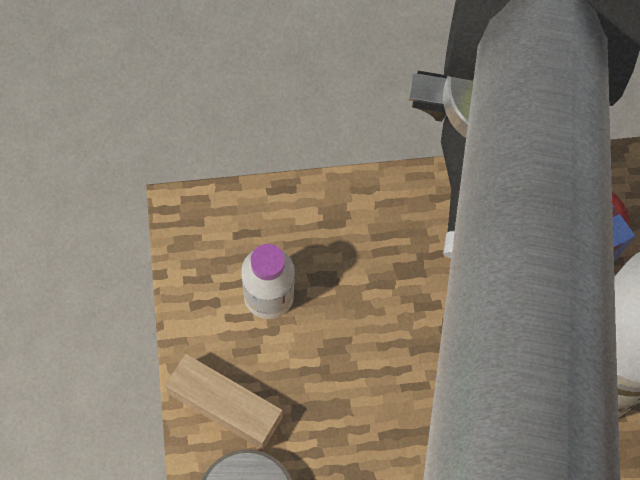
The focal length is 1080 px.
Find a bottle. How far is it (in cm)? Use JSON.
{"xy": [268, 281], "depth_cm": 95.7}
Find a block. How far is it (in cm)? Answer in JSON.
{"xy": [224, 401], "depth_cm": 96.6}
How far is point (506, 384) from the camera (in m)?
0.414
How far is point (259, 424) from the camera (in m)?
0.959
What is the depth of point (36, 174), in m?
2.003
